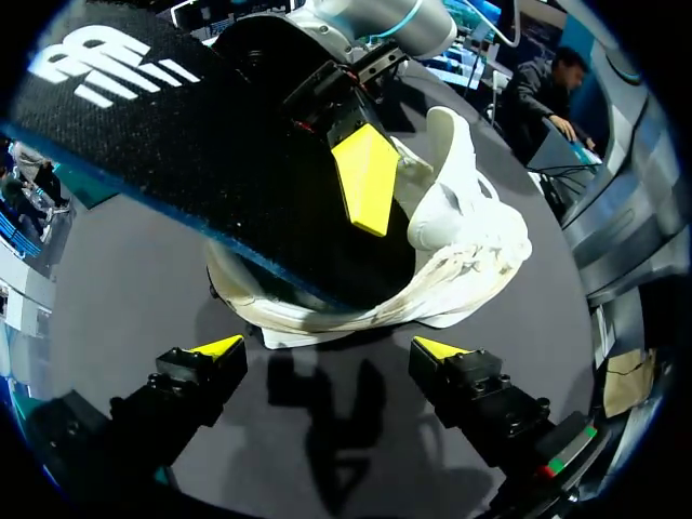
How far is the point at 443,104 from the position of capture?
384 millimetres

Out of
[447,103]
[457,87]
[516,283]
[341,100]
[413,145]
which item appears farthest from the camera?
[457,87]

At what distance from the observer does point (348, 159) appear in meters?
0.085

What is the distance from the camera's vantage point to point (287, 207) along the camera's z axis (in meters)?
0.067

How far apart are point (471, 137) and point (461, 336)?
356mm

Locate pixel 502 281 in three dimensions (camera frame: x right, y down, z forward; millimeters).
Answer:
(144, 20, 164)

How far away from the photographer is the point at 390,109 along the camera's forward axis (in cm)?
34.8

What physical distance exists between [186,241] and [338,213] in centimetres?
22.3

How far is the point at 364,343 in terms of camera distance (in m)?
0.185

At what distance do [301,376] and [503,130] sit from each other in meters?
1.681

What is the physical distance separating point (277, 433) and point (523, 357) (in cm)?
26.0

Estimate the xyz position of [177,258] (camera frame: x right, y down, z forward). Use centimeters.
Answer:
(-18.1, 0.0, 21.2)

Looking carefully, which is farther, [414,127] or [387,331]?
[414,127]

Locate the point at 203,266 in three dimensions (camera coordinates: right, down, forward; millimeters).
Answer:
(-141, 8, 210)

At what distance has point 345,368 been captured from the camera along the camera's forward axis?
0.577ft

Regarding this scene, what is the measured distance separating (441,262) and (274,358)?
15.2 cm

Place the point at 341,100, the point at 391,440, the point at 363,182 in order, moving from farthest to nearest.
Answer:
the point at 391,440 → the point at 341,100 → the point at 363,182

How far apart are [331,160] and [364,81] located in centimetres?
6.6

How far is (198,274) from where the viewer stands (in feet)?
0.676

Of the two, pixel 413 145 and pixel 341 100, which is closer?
pixel 341 100

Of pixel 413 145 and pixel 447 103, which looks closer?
pixel 413 145

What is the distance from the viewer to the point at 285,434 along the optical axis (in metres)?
0.148

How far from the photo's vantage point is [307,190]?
0.246ft
